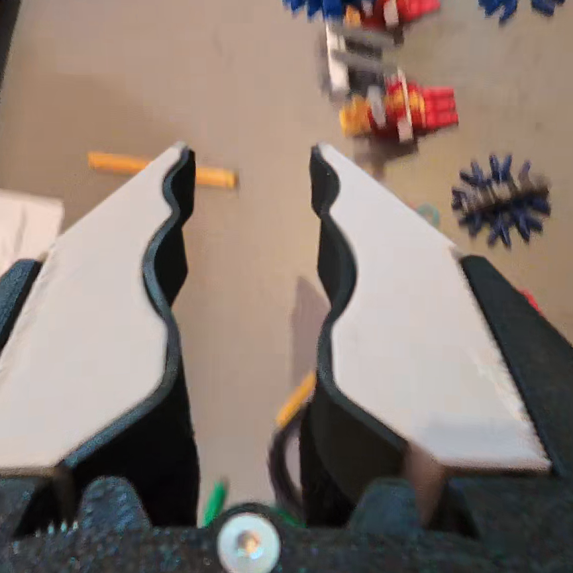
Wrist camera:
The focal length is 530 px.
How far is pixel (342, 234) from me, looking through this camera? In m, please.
about 0.100 metres
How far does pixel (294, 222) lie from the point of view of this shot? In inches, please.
about 9.8 inches
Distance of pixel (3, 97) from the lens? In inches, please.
about 11.9 inches
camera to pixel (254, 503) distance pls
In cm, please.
about 23.5 centimetres
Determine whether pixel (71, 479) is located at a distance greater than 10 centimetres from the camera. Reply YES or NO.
NO
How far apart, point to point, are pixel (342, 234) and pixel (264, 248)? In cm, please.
about 15.2 centimetres
